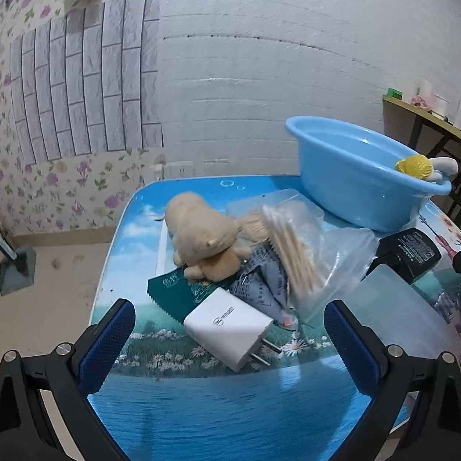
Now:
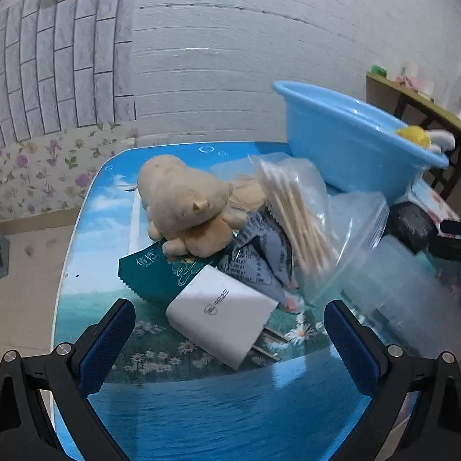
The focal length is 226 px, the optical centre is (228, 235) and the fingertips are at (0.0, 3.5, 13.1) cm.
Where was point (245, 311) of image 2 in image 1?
[246, 324]
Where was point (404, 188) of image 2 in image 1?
[408, 216]
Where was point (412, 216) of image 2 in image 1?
[414, 243]
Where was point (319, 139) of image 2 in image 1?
[325, 175]
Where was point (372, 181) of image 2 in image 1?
[376, 212]
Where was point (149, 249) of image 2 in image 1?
[173, 273]
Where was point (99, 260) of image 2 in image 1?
[129, 278]
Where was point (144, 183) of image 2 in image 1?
[170, 218]
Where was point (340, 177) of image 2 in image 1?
[345, 208]
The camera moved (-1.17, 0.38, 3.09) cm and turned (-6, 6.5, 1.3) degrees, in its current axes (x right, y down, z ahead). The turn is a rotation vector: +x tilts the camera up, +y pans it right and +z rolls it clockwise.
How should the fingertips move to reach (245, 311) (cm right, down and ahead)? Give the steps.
In image 1: (246, 324)
Lens distortion: small
Without the rotation = (246, 324) rotated by (6, -6.5, -1.3) degrees = (222, 297)
Disparity in x = 222 - 245 = -23 px
Pixels from centre = 222 - 228 = -6 px
Depth = (focal length × move right - pixels from centre × move ahead) / disparity = (226 × (-1.17) - (-6) × 3.09) / (-23) = (-264.42 - (-18.54)) / (-23) = -245.88 / (-23) = 10.7 cm
Right of the camera = (x - centre x) × depth / focal length = (245 - 228) × 10.7 / 226 = 0.8 cm
Down from the camera = (y - centre y) × depth / focal length = (311 - 235) × 10.7 / 226 = 3.6 cm
Offset = (right, down, depth) - fingertips = (0.8, 3.6, 10.7) - (0.0, 3.5, 13.1) = (0.8, 0.1, -2.4) cm
If I closed now, would that point be between the fingertips? yes
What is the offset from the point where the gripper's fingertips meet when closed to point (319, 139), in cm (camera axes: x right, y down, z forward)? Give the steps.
In image 1: (325, 175)
Lens distortion: too large to triangulate
Depth by eye ≈ 20.2 cm
Right of the camera ≈ 9.3 cm
Down from the camera ≈ -9.9 cm
Offset = (right, down, depth) - fingertips = (9.3, -9.9, 20.2) - (0.0, 3.5, 13.1) = (9.3, -13.4, 7.1) cm
If I closed now, would that point be between the fingertips? no
